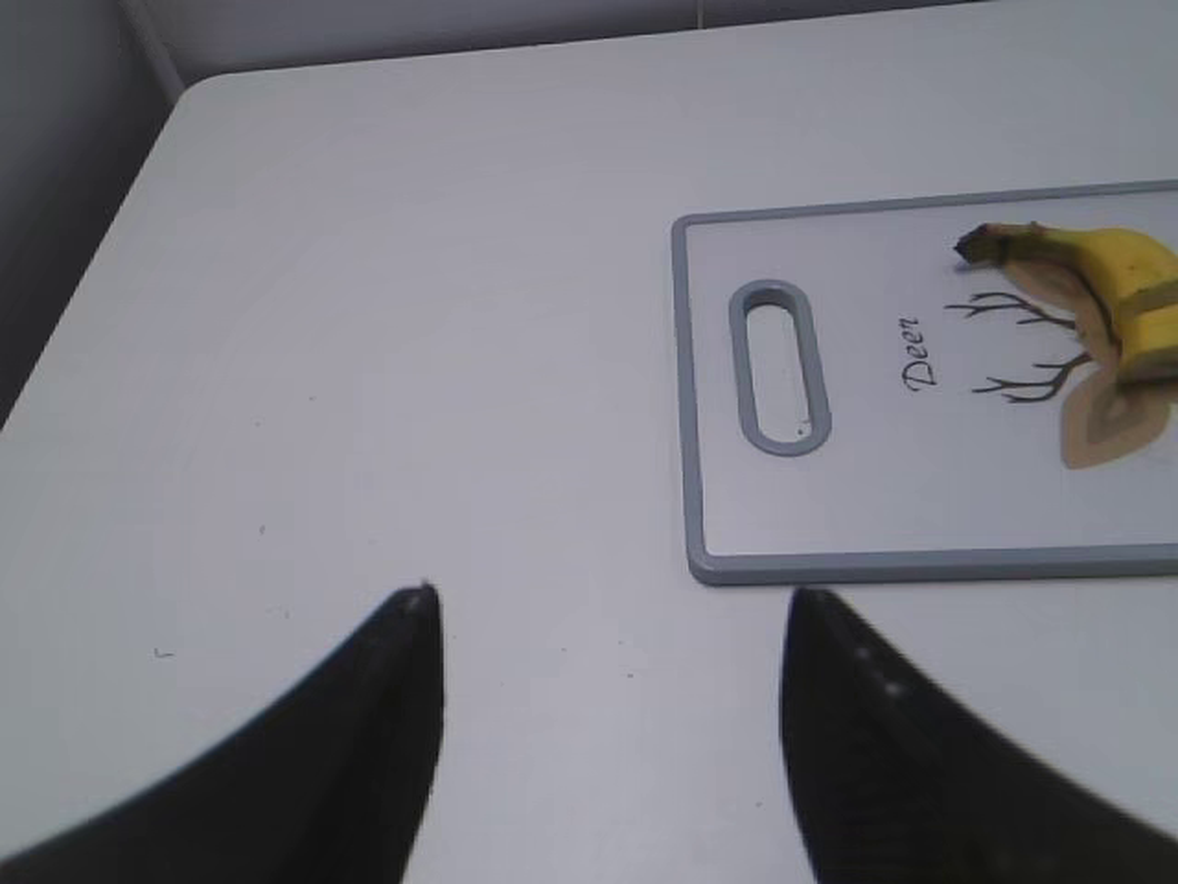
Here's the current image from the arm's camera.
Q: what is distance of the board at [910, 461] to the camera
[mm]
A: around 390 millimetres
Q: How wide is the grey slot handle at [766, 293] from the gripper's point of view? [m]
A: around 0.040 metres
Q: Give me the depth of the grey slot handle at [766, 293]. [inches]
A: around 18.4 inches
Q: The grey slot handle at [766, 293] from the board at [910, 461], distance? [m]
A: around 0.122 metres
